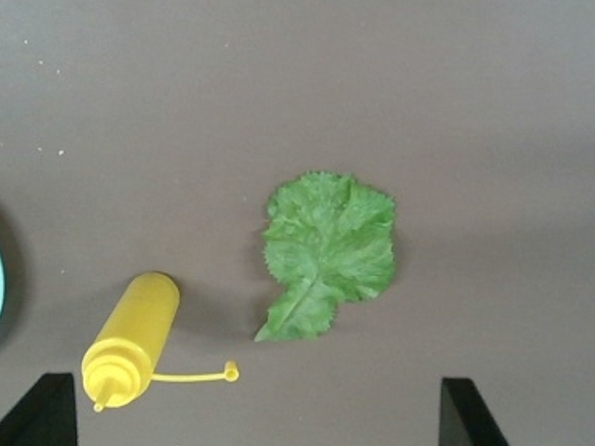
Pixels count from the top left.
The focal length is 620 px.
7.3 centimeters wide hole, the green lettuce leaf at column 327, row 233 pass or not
no
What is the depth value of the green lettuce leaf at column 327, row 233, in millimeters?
534 millimeters
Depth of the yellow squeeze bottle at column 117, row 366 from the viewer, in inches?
16.0 inches
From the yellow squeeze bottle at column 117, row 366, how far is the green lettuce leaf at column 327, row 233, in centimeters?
20.5 centimeters
